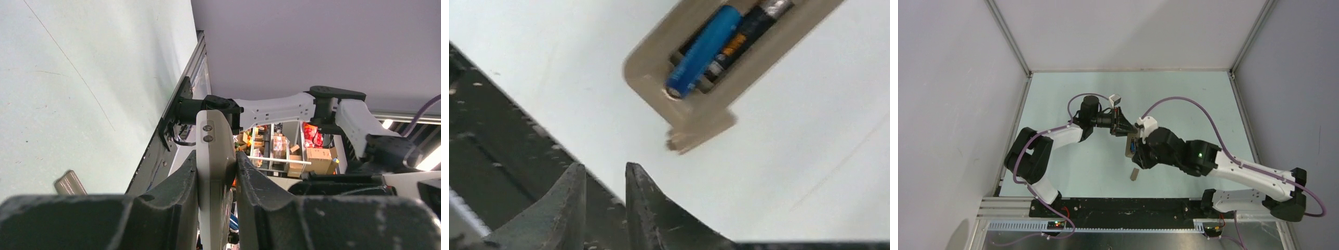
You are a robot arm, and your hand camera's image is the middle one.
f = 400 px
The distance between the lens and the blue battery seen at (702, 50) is 7 inches.
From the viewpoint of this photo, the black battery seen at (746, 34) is 7 inches away.
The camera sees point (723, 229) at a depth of 14 inches.
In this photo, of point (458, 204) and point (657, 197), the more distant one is point (458, 204).
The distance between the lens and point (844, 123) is 13 inches.
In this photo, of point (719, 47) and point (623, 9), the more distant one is point (623, 9).
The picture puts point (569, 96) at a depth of 15 inches.
